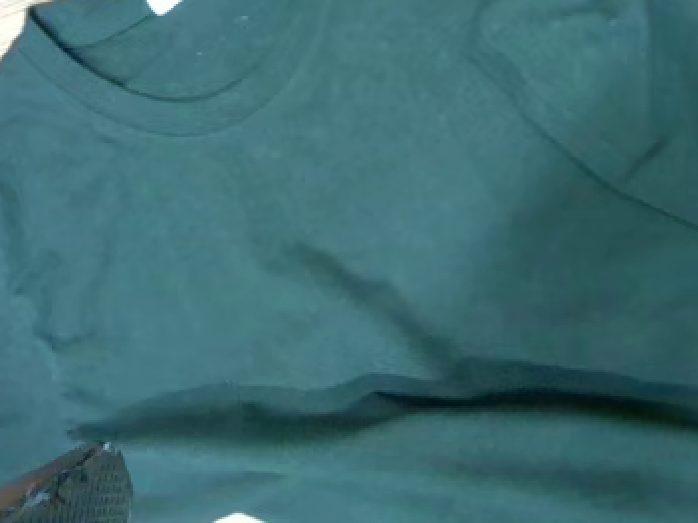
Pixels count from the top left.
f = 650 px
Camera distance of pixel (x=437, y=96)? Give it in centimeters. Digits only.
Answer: 33.7
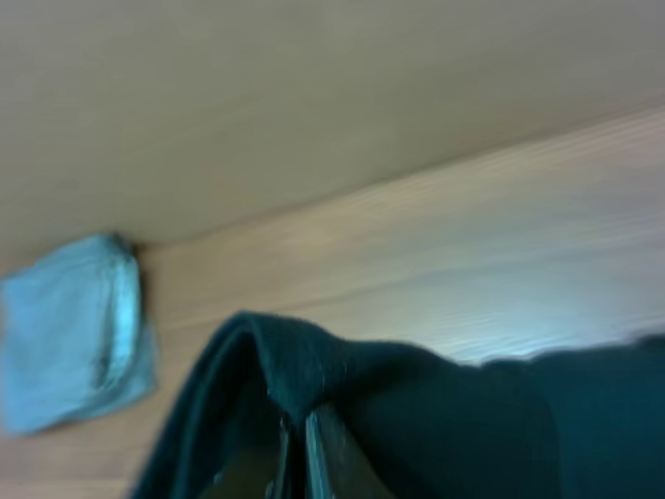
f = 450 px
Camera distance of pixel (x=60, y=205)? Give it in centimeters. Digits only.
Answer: 65.0
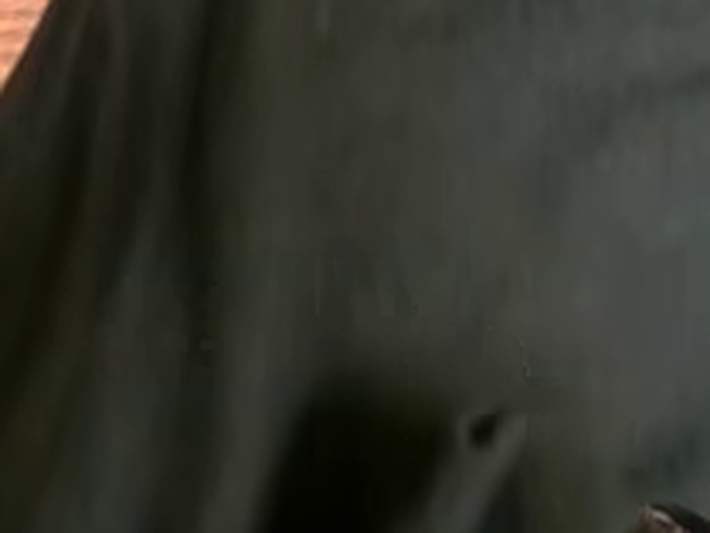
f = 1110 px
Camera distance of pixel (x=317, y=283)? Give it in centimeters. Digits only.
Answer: 16.7
